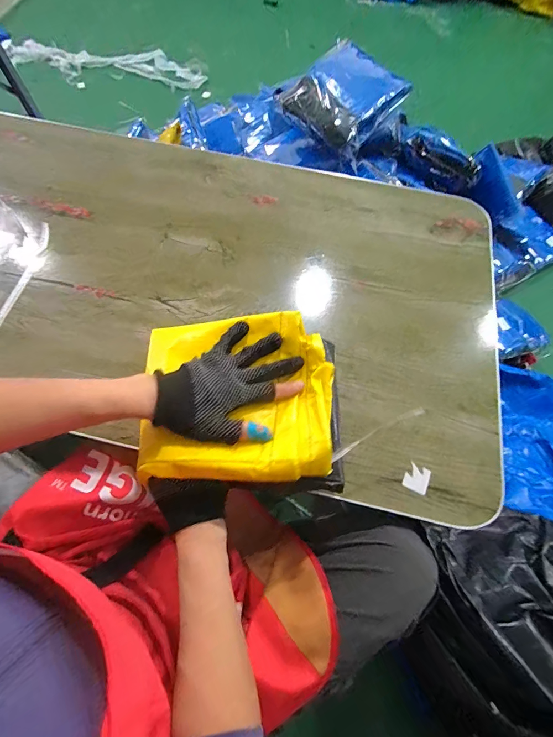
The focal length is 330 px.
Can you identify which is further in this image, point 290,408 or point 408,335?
point 408,335

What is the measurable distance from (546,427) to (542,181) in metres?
0.917

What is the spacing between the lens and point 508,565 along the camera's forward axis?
0.594 metres

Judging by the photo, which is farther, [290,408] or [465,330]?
[465,330]

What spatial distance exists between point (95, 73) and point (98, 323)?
1693 mm

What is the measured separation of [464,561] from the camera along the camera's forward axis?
613 mm

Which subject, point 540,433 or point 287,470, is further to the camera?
point 540,433

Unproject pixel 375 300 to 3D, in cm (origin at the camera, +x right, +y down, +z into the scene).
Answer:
(15.9, -10.9, 54.2)

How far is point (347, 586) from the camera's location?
1.214 feet

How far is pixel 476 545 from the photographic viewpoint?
630mm

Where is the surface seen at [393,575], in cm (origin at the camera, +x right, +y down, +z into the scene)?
(13.0, 23.1, 36.4)

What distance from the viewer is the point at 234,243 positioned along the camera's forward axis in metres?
0.598

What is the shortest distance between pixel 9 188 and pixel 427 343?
30.63 inches

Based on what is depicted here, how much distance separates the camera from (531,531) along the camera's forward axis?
64.1 cm

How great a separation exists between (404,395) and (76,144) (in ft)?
2.588

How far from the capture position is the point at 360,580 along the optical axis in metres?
0.370

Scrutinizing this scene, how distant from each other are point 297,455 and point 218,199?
0.516 metres

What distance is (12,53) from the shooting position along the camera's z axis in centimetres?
149.0

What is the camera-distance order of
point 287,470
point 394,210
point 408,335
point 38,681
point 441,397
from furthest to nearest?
point 394,210
point 408,335
point 441,397
point 287,470
point 38,681

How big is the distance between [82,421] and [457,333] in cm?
52.1

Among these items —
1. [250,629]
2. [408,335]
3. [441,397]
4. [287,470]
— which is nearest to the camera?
[287,470]

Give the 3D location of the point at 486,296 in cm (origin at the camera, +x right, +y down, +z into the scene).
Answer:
(34.4, -11.8, 55.1)

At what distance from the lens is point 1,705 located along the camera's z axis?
6.34 inches
